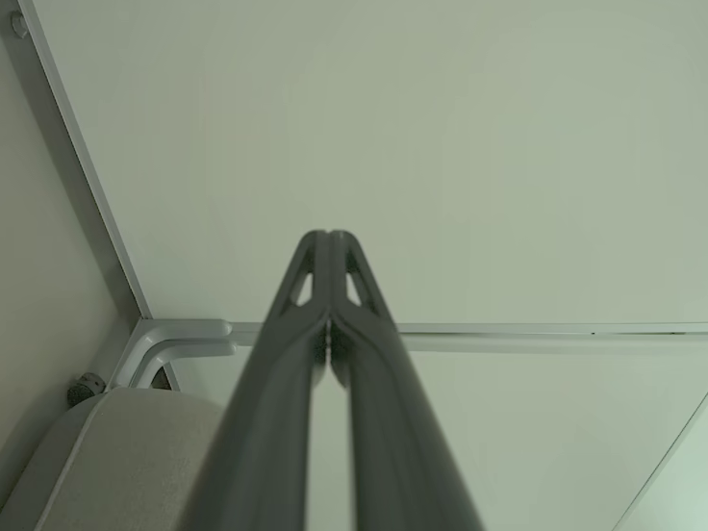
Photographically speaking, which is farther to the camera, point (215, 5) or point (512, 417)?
point (512, 417)

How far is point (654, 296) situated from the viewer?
846 mm

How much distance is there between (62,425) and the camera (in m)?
0.67

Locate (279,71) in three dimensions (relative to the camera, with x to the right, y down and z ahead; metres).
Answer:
(-0.096, -0.254, 0.592)

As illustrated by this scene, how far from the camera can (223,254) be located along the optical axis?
80.1 centimetres

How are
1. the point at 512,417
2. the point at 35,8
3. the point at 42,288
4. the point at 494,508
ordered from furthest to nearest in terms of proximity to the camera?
the point at 494,508, the point at 512,417, the point at 42,288, the point at 35,8

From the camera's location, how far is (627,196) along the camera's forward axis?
0.71 m

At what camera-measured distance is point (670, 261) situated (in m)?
0.79

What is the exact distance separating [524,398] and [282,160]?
28.13 inches

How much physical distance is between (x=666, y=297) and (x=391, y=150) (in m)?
0.55

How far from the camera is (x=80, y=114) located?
2.066 ft

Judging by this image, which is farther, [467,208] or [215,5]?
[467,208]

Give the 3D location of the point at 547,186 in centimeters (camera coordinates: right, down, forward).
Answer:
(28.2, -11.7, 70.3)

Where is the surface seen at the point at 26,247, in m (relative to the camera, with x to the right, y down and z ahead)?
(-0.481, -0.024, 0.654)

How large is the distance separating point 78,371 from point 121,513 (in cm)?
32.5

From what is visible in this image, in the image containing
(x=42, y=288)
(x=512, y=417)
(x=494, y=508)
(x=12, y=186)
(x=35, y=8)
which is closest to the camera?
(x=35, y=8)

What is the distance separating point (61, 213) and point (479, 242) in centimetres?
68.4

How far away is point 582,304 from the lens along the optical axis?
34.14 inches

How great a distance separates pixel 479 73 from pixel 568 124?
14.4 centimetres

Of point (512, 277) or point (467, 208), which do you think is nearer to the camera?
point (467, 208)

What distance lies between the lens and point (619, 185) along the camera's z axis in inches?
27.40

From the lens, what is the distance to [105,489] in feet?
1.92

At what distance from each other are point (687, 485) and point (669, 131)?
1.01 metres
